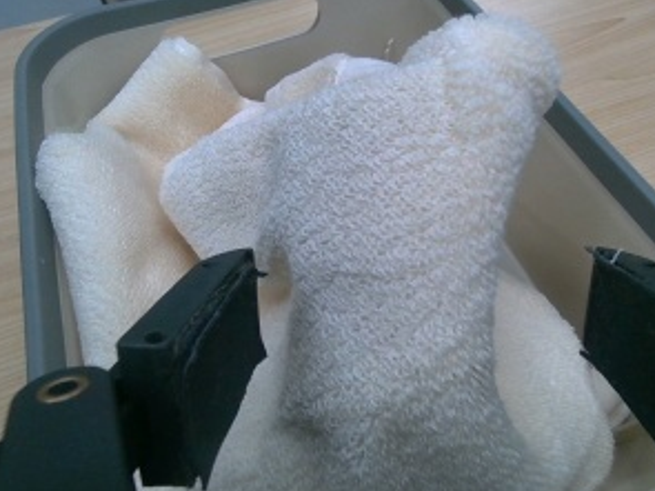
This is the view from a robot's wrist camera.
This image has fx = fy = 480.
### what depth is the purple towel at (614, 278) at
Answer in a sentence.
I can't tell, because I don't see any purple towel.

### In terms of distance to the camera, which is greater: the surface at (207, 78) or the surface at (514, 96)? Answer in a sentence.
Of the pair the surface at (207, 78) and the surface at (514, 96), the one farther out is the surface at (207, 78).

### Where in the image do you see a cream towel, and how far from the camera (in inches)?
(400, 227), 3.7 inches

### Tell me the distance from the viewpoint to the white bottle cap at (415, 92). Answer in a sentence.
No white bottle cap in view, so I can't say.

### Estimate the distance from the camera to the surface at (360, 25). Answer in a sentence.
The range from the camera to the surface at (360, 25) is 10.6 inches.

